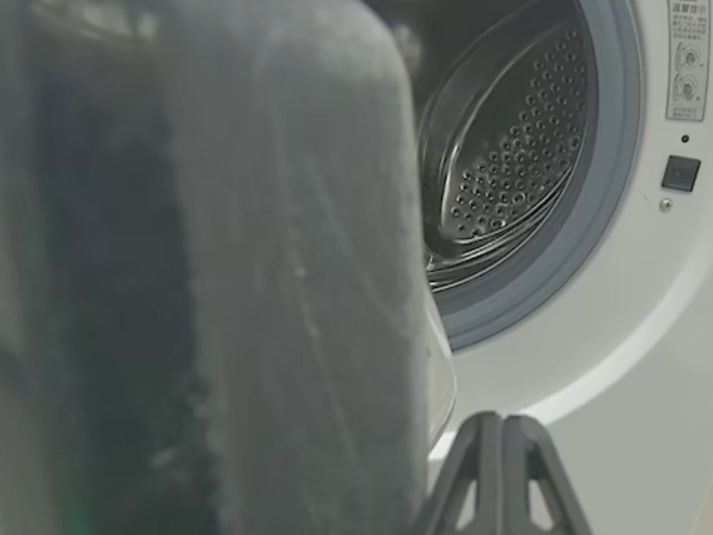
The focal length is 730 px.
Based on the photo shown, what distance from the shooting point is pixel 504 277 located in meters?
0.45

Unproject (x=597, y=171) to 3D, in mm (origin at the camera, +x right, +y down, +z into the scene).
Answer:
(139, -56, 409)

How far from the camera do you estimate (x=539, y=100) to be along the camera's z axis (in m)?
0.42

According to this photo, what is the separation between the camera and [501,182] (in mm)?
447

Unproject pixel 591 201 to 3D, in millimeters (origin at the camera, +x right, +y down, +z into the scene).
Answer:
(138, -40, 417)

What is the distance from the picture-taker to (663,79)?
1.278 feet

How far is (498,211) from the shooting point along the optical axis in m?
0.45

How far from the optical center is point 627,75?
390 mm

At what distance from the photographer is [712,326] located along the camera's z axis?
0.43 m

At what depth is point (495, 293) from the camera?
0.45 m

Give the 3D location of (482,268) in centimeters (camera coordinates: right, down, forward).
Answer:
(8.0, 0.0, 46.1)

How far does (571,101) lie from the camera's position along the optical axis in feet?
1.33
